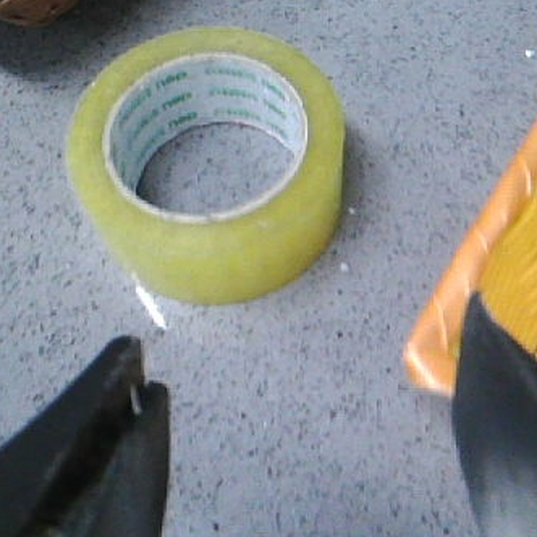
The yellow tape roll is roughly 106 millimeters across.
